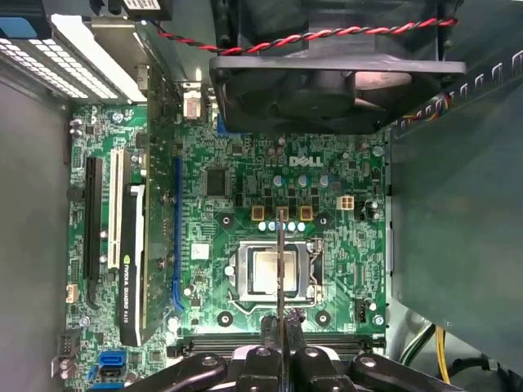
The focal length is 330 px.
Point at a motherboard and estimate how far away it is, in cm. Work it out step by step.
Location: (182, 202)
Endpoints: (69, 239), (384, 239)
Apparent size = 384 - 69 = 315 px
Physical size ≈ 24.2 cm
Depth = focal length × physical size / apparent size = 330 × 24.2 / 315 = 25.4 cm
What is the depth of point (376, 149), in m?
0.255
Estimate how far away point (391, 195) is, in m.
0.264
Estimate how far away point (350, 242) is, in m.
0.253
